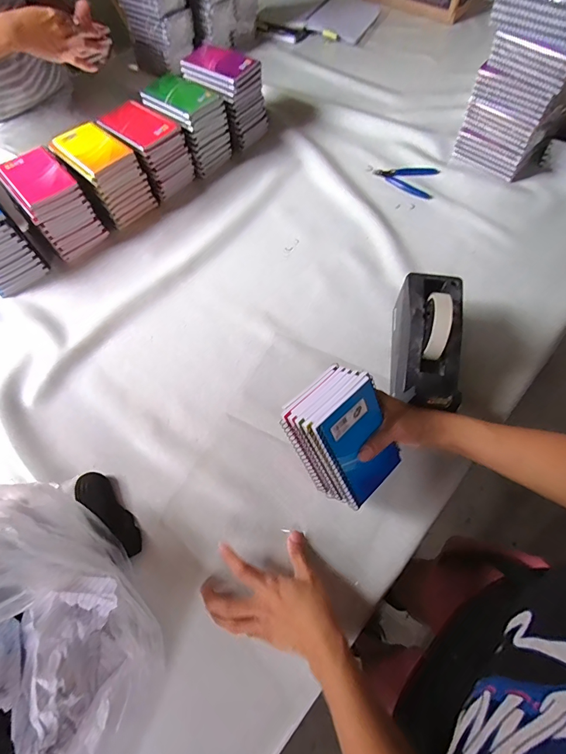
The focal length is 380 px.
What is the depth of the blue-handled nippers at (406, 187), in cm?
75.0
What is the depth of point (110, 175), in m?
0.65
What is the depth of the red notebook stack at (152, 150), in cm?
72.7
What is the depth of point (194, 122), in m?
0.71
